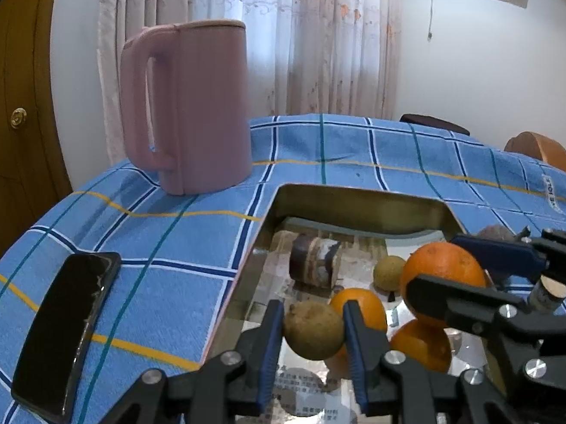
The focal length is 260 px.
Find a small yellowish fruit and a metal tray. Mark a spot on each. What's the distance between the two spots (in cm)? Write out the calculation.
Small yellowish fruit: pixel (389, 274), depth ≈ 17.8 cm
Metal tray: pixel (358, 202), depth ≈ 22.4 cm
Difference in the image plane ≈ 5.8 cm
Depth difference = 22.4 - 17.8 = 4.6 cm
Total distance = √(difference in the image plane² + depth difference²) = √(5.8² + 4.6²) = 7.4 cm
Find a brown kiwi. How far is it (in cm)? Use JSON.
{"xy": [314, 328], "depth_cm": 10.2}
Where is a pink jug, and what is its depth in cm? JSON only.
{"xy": [186, 107], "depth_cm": 23.9}
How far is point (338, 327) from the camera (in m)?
0.10
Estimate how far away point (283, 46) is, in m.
1.01
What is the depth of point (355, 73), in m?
1.57
